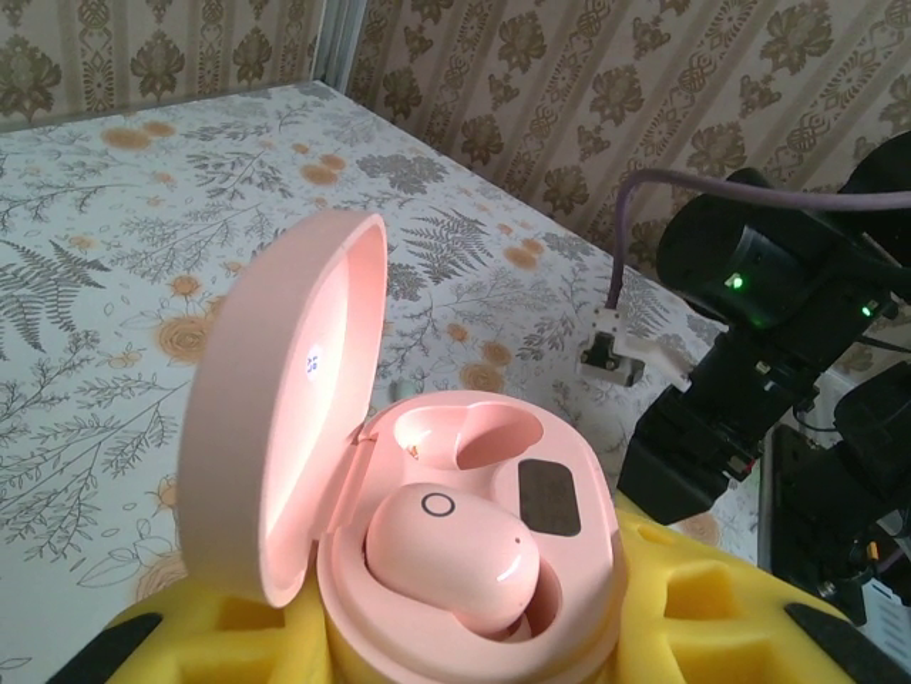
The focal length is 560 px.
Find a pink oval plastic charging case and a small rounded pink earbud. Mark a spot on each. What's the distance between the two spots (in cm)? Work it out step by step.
Pink oval plastic charging case: at (286, 476), depth ≈ 7.1 cm
Small rounded pink earbud: at (447, 549), depth ≈ 6.2 cm
Gap in the image plane ≈ 2.2 cm
Depth gap = 7.1 - 6.2 = 0.9 cm
Distance = √(gap in the image plane² + depth gap²) = √(2.2² + 0.9²) = 2.4 cm
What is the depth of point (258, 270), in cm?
6.0
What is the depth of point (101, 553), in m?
0.269
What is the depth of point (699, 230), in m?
0.289
